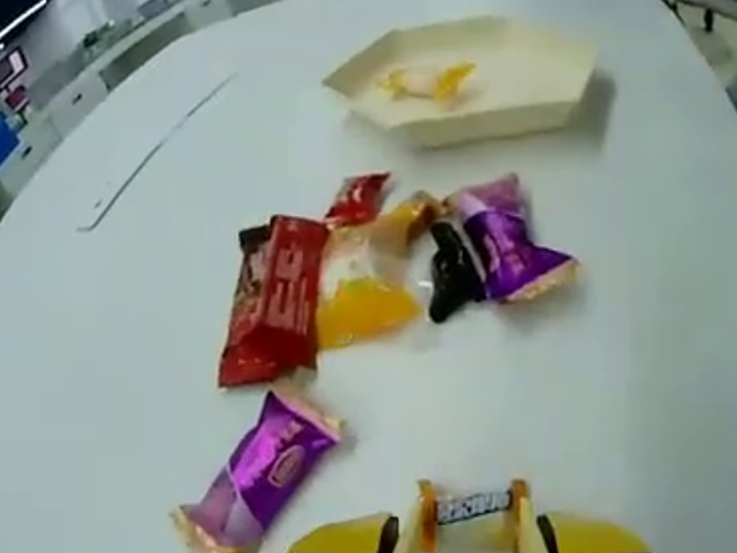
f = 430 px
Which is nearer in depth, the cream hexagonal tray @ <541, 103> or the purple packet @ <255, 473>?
purple packet
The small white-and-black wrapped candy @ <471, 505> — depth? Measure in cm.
12.2
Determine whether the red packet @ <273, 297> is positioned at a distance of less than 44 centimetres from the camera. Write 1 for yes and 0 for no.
1
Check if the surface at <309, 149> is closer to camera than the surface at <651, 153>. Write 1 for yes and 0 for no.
0
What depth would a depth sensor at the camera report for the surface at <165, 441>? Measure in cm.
19.0
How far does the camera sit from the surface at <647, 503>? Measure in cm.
11.0
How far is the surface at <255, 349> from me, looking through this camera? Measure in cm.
18.3
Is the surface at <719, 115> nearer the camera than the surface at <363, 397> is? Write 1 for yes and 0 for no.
0
